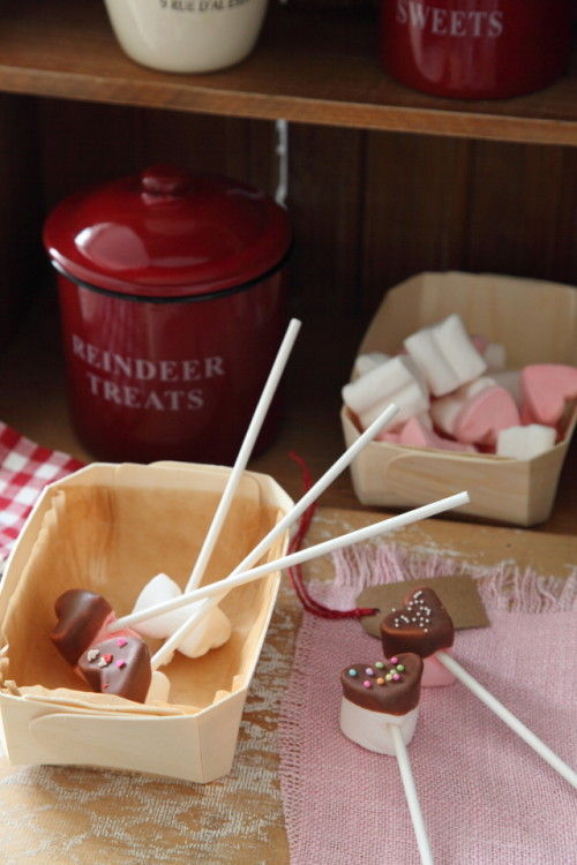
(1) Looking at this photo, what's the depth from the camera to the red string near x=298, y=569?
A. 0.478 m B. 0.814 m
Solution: B. 0.814 m
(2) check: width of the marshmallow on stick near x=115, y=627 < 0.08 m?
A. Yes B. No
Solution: A. Yes
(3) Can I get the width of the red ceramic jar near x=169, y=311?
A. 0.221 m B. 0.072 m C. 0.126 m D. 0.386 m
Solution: C. 0.126 m
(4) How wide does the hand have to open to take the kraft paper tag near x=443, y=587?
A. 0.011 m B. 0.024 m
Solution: B. 0.024 m
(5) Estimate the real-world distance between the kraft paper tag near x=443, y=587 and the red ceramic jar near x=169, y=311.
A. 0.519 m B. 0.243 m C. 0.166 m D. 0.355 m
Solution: C. 0.166 m
